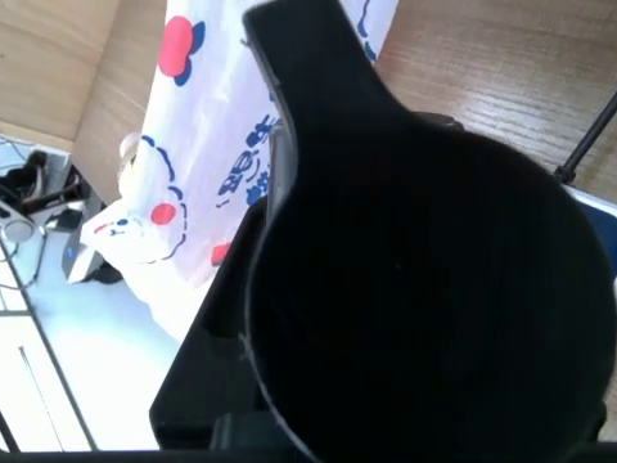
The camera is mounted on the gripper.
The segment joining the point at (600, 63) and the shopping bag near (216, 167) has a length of 0.199 metres.
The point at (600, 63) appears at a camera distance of 0.199 metres.
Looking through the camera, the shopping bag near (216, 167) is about 0.232 metres away.
